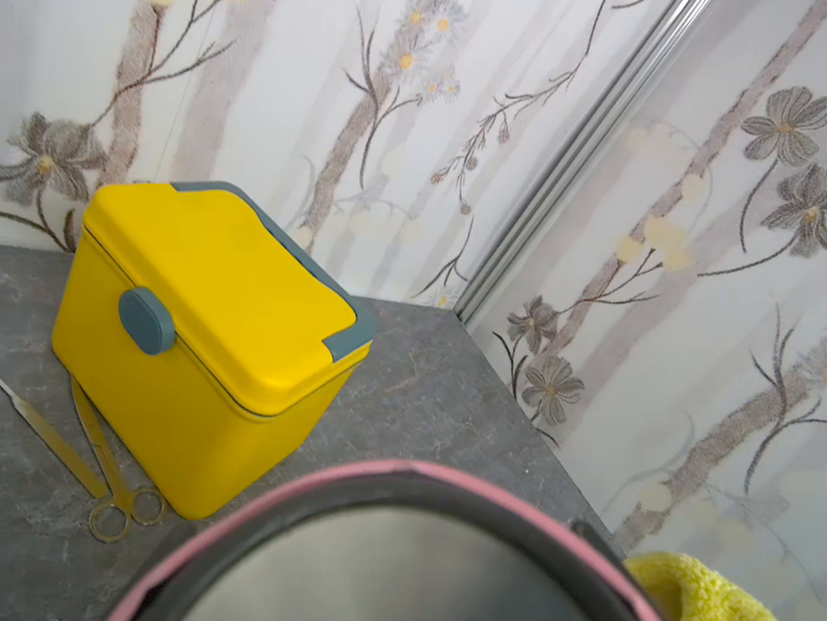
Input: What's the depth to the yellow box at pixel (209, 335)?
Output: 13.1 inches
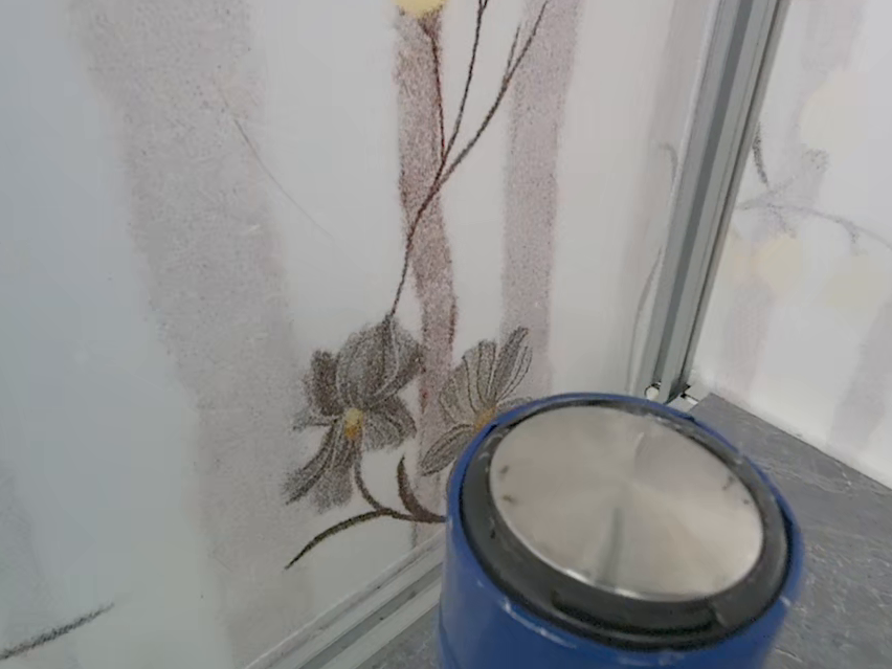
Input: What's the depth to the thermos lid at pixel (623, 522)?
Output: 4.8 inches
